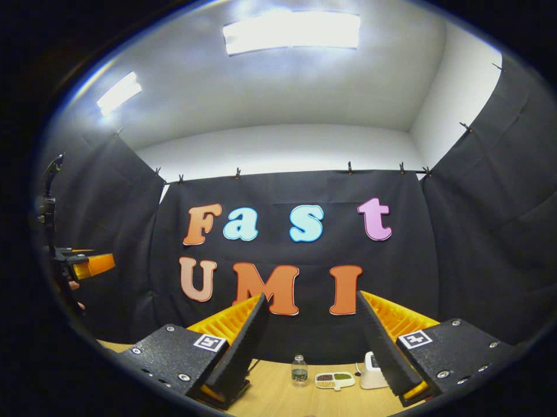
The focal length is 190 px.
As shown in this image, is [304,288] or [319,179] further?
[319,179]

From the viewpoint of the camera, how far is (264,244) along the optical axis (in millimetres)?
923

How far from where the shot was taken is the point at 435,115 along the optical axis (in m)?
1.137

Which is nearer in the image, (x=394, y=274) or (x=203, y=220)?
(x=394, y=274)

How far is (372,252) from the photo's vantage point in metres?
0.788

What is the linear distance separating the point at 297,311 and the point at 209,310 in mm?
481

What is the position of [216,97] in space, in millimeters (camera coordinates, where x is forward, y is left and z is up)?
(1809, 770, 1499)

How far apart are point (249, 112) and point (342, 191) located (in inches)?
70.83

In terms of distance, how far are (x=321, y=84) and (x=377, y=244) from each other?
181.2 cm

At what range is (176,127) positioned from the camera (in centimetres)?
226.4

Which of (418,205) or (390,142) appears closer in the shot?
(418,205)

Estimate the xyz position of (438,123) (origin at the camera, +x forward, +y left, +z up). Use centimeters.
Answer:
(112.3, -139.8, 95.7)

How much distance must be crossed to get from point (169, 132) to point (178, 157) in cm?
65.4

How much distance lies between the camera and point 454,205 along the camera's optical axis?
0.622 meters

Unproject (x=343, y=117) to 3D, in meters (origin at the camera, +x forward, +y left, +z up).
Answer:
(1.936, -0.713, 1.248)

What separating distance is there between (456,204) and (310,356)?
3.512 ft

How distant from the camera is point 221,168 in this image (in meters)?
1.971

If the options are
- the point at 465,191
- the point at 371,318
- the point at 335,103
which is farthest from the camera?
the point at 335,103

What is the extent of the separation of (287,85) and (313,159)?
98.6 cm

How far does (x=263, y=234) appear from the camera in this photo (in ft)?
3.124

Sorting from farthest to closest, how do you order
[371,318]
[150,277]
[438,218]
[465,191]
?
[150,277] > [438,218] > [465,191] > [371,318]

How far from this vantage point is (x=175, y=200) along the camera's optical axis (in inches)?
48.88

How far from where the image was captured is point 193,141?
93.09 inches
